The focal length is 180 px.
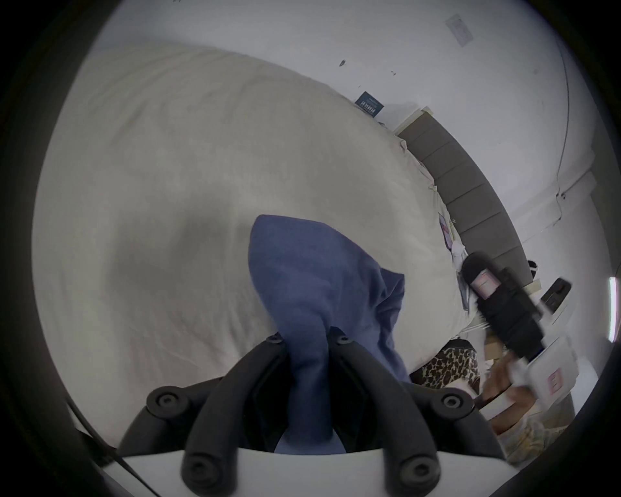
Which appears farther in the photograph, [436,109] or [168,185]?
[436,109]

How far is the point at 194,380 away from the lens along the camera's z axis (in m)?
0.101

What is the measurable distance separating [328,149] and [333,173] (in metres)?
0.075

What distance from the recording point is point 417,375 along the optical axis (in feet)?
1.086

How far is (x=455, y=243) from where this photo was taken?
57.6cm

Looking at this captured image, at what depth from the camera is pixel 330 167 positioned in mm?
317

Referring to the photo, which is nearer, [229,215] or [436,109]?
[229,215]

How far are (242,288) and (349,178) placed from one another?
28.9 cm

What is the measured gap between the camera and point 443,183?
0.728 meters

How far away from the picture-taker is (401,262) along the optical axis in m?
0.334

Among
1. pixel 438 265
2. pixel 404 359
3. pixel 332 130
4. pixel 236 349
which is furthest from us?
pixel 438 265

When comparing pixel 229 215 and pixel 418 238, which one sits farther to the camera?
pixel 418 238

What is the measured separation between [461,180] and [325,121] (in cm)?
71.8

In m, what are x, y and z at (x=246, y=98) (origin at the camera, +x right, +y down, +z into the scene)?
(-0.131, -0.304, 0.272)

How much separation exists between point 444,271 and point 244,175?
1.926ft

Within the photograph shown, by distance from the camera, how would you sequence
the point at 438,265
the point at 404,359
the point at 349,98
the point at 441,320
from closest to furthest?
the point at 404,359 < the point at 441,320 < the point at 438,265 < the point at 349,98

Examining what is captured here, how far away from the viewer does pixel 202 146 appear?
0.596 ft

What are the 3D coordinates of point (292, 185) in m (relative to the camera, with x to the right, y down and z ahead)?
(-0.026, -0.088, 0.241)

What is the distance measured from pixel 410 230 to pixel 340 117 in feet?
1.420

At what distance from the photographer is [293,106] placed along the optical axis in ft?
1.174

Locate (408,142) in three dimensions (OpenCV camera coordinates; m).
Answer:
(0.605, -0.669, 0.917)

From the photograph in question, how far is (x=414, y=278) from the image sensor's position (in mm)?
342

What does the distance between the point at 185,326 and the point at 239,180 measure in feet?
0.540
